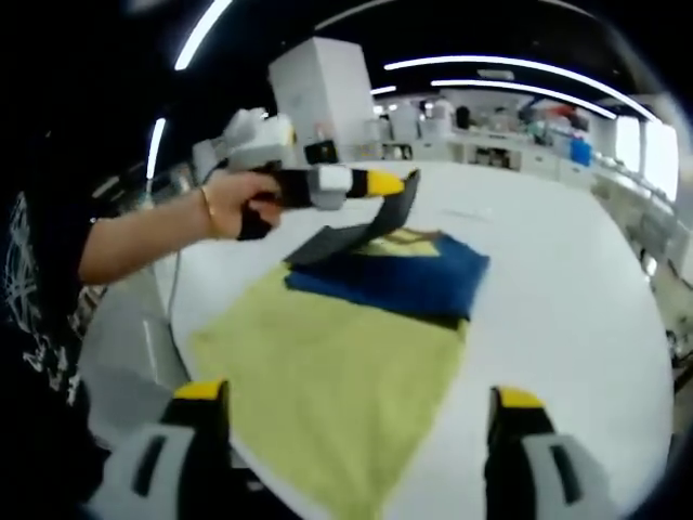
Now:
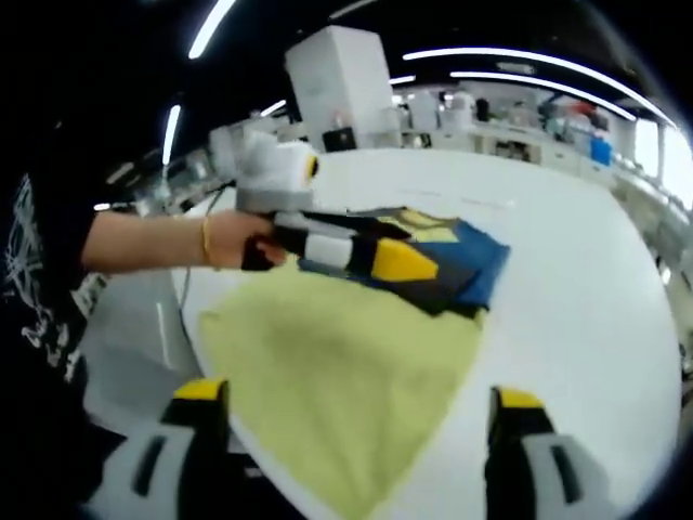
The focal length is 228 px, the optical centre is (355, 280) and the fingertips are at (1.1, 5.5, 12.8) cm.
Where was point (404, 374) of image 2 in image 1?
[392, 383]
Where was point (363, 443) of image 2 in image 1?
[357, 450]
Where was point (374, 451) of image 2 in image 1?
[368, 458]
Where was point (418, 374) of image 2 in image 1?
[406, 382]
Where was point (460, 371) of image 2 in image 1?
[445, 378]
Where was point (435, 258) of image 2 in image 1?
[418, 272]
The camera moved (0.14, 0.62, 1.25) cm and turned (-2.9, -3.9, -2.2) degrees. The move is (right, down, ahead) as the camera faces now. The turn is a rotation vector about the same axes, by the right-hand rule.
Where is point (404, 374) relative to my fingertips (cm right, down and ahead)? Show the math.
Match in image 1: (392, 383)
Lens distortion: small
Without the rotation = (392, 383) rotated by (2.9, 3.9, 2.2) degrees = (403, 372)
Parallax in y = 372 - 374 = -2 px, too small to triangulate
Estimated depth ~ 19.8 cm
Right of the camera ~ 4.6 cm
Down from the camera ~ 8.8 cm
Offset = (right, down, depth) - fingertips = (4.6, 8.8, 19.8) - (1.1, 5.5, 12.8) = (3.5, 3.3, 7.0) cm
Between the fingers? no
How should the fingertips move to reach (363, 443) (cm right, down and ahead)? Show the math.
Match in image 1: (357, 450)
Lens distortion: too large to triangulate
Estimated depth ~ 15.4 cm
Right of the camera ~ 0.7 cm
Down from the camera ~ 13.5 cm
Offset = (right, down, depth) - fingertips = (0.7, 13.5, 15.4) - (1.1, 5.5, 12.8) = (-0.4, 8.0, 2.6) cm
Between the fingers? no
